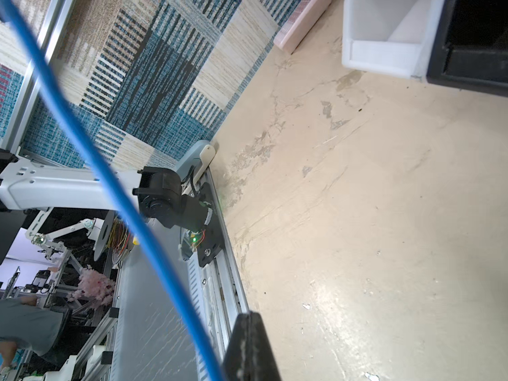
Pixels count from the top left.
<question>Along the direction of approach, how far does the white bin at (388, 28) lie ahead of the tips? Give it in millimetres.</question>
<answer>About 290 mm.</answer>
<question>Which way and how far, horizontally and vertically, to line the fingers up with the white bin? Give it in millimetres.</question>
<answer>Move the gripper 183 mm to the right and 139 mm up.</answer>
